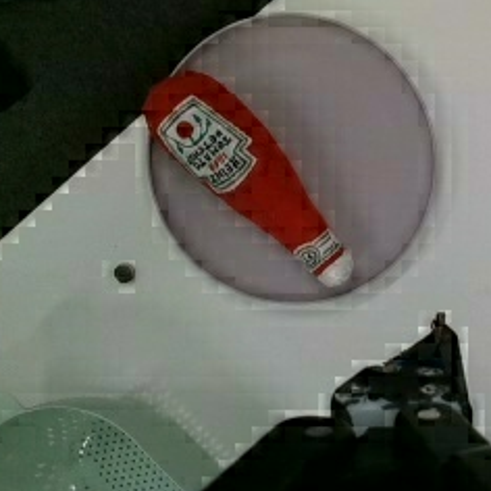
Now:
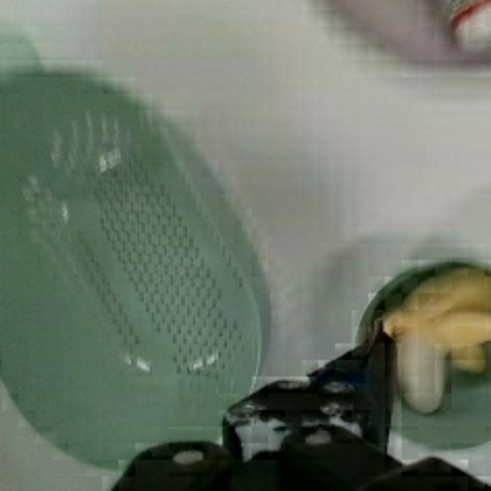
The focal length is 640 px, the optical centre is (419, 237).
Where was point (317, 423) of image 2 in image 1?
on the gripper
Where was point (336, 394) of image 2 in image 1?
on the gripper
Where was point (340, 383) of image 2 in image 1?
on the gripper
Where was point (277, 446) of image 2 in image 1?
on the gripper
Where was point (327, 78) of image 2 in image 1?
out of view
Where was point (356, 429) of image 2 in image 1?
on the gripper
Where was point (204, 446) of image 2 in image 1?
on the gripper
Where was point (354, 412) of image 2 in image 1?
on the gripper
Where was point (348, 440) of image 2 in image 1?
on the gripper
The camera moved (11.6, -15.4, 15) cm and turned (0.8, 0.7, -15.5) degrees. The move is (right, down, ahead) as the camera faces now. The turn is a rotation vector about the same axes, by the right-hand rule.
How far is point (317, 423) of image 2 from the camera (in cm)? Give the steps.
In image 1: it moves with the camera, so can't triangulate
Estimated depth: about 10.8 cm
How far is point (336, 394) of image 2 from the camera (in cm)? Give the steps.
In image 1: it moves with the camera, so can't triangulate
Estimated depth: about 12.0 cm
